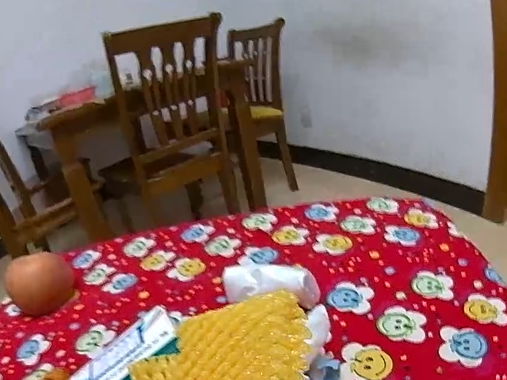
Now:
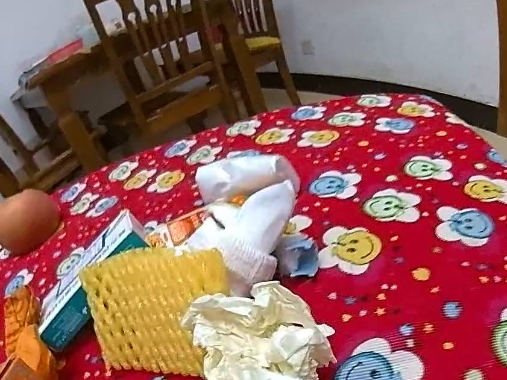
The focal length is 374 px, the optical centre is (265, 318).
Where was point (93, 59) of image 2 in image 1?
[104, 111]
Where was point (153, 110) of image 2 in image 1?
[155, 171]
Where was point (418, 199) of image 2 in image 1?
[424, 318]
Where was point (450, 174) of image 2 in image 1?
[451, 293]
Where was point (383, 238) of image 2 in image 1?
[394, 357]
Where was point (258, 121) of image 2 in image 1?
[274, 216]
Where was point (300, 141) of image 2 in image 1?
[316, 245]
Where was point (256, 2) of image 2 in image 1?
[264, 70]
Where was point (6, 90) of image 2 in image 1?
[12, 123]
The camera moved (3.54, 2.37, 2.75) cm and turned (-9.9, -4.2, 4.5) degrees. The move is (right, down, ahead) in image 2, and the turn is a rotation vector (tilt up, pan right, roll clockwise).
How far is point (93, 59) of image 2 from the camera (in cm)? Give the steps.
In image 1: (104, 111)
Lens distortion: too large to triangulate
Depth by eye ~ 84.3 cm
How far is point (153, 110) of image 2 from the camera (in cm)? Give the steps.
In image 1: (155, 171)
Lens distortion: too large to triangulate
Depth by eye ~ 107.1 cm
